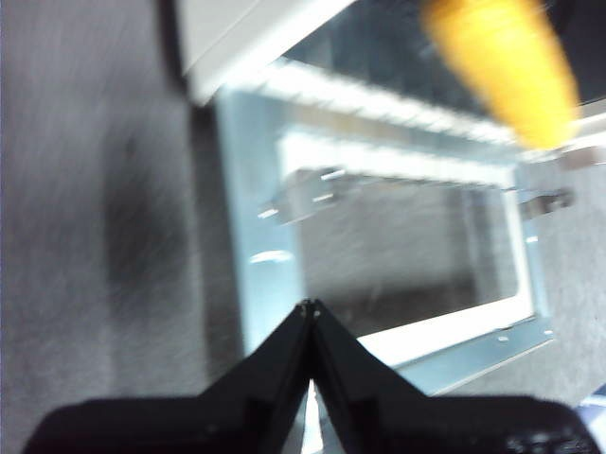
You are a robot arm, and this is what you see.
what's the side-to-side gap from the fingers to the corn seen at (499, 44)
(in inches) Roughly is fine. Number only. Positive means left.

-4

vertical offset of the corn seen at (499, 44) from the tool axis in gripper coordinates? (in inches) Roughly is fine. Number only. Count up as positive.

3

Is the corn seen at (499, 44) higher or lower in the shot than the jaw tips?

higher

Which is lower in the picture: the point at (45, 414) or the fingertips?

the point at (45, 414)

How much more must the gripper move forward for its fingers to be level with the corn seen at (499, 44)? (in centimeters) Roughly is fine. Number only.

15

